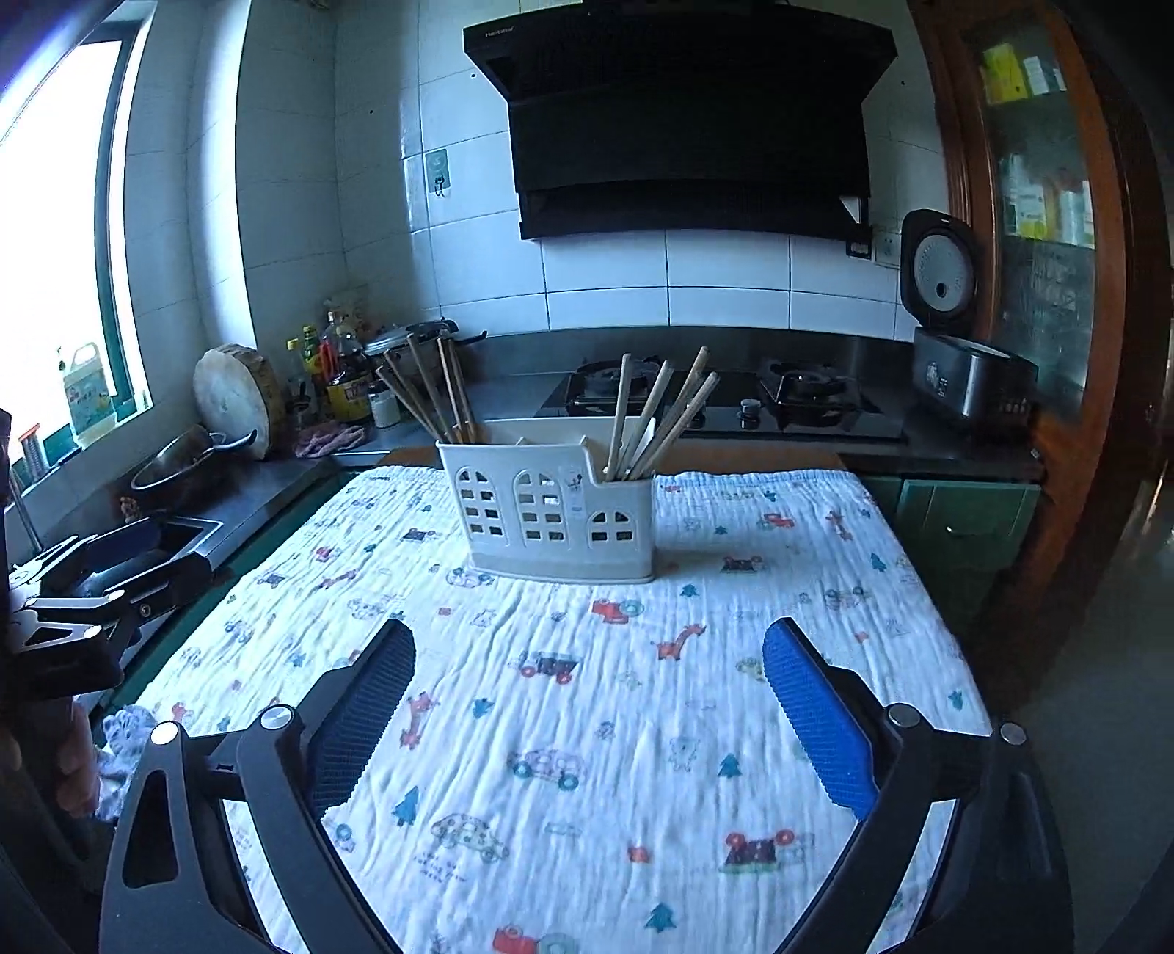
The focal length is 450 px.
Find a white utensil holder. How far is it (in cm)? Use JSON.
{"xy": [536, 505], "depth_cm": 39.7}
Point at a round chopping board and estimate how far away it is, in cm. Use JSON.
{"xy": [238, 392], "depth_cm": 77.3}
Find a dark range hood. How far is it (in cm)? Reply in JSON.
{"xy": [650, 114], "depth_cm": 76.5}
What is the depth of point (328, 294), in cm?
110.6
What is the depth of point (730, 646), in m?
0.337
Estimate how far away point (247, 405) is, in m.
0.787
